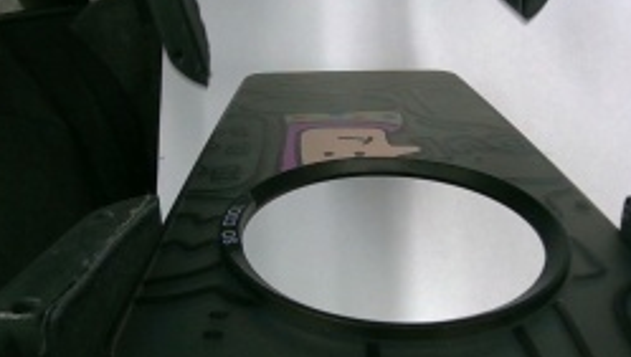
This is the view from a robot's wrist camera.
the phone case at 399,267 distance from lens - 228 mm.
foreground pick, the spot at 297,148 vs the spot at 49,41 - The spot at 297,148.
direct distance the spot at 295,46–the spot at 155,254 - 188 mm.
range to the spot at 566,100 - 247 mm.
